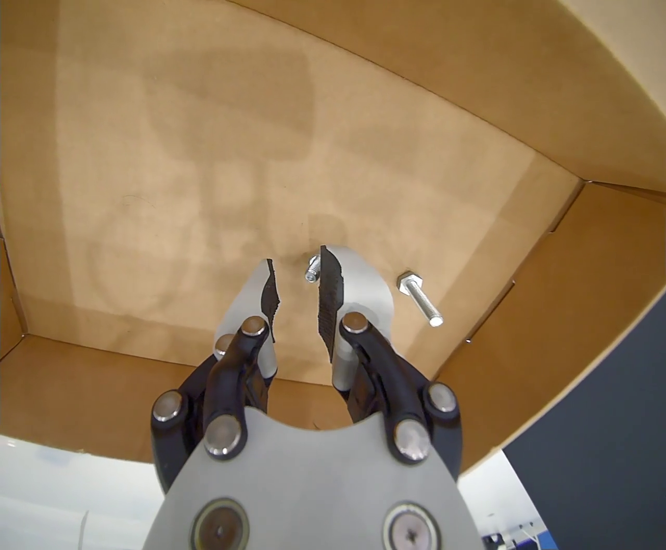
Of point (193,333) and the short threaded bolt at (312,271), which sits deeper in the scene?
Between point (193,333) and the short threaded bolt at (312,271), the greater distance from the camera belongs to point (193,333).

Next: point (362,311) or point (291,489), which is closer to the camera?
The nearer to the camera, of point (362,311) and point (291,489), is point (291,489).

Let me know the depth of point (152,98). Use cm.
The depth of point (152,98) is 10.4 cm.

